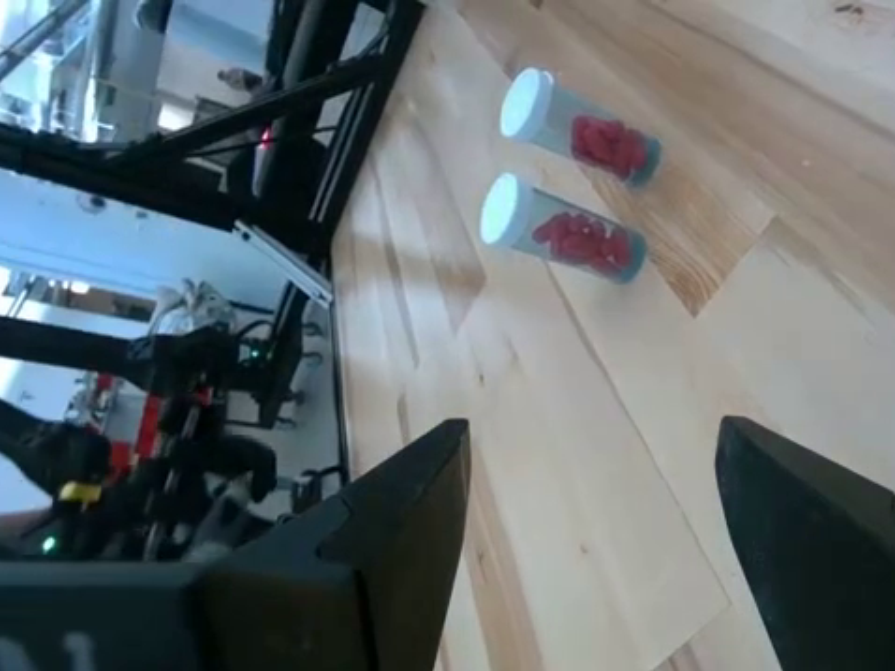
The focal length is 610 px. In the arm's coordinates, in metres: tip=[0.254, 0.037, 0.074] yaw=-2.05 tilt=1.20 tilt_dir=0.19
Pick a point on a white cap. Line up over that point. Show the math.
White cap: at (528, 94)
Going straight down, the gripper lands at: (854, 494)
Offset right in the picture ≈ -0.046 m
Offset up in the picture ≈ 0.138 m
Picture right, in the arm's axes = (cos(yaw), sin(yaw)) = (cos(-2.05), sin(-2.05)) = (-0.461, -0.887)
Picture up, in the arm's axes = (-sin(yaw), cos(yaw)) = (0.887, -0.461)
Move = offset right * picture right + offset up * picture up = -0.046 * (-0.461, -0.887) + 0.138 * (0.887, -0.461) = (0.144, -0.023) m
Goal = tip + move = (0.254, 0.037) + (0.144, -0.023) = (0.398, 0.014) m
Distance to move = sqrt(0.144^2 + (-0.023)^2) = 0.146 m
Lined up before moving (within 0.02 m)? 0.146 >= 0.02, so no
